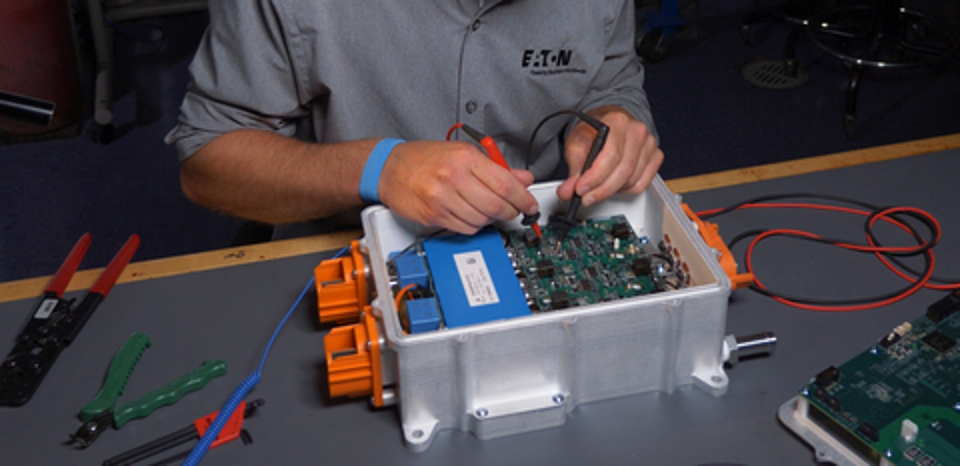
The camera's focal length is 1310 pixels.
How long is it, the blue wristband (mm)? 63 millimetres
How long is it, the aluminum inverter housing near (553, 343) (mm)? 300 millimetres
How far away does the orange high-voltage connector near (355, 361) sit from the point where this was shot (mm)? 1128 millimetres
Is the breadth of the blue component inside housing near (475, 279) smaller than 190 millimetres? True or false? true
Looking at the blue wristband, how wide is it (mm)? 18 millimetres
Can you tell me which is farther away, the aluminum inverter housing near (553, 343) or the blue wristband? the blue wristband
